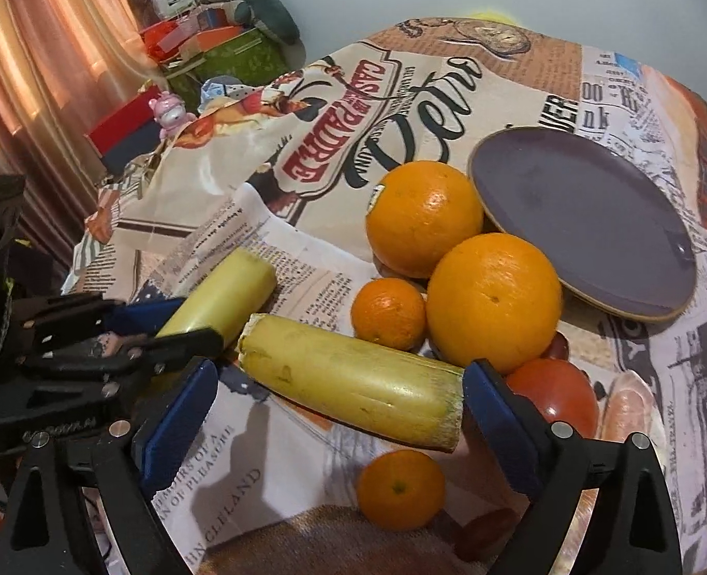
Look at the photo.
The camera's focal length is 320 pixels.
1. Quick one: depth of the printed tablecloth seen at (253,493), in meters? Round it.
Approx. 0.11m.
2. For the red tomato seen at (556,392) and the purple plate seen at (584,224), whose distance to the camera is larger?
The purple plate.
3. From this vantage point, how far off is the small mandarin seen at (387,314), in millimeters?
Approx. 142mm.
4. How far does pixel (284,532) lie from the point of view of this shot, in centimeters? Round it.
Approx. 10cm.
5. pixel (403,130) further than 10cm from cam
Yes.
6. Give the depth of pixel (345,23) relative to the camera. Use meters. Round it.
Approx. 1.04m.
